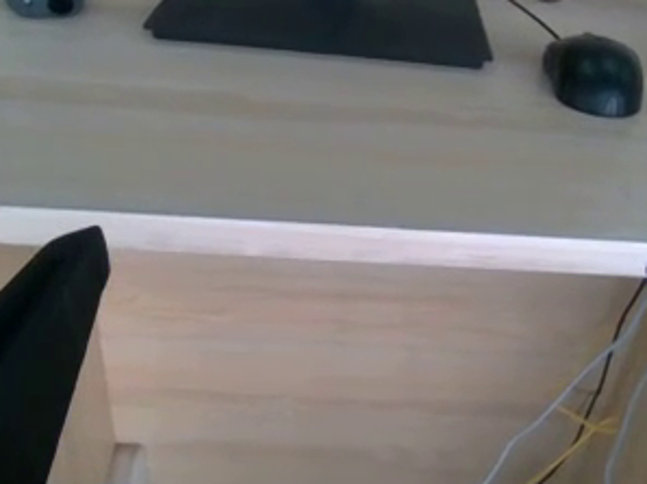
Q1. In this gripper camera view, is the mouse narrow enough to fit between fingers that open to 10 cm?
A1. Yes

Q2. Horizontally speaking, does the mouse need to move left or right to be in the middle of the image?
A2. Left

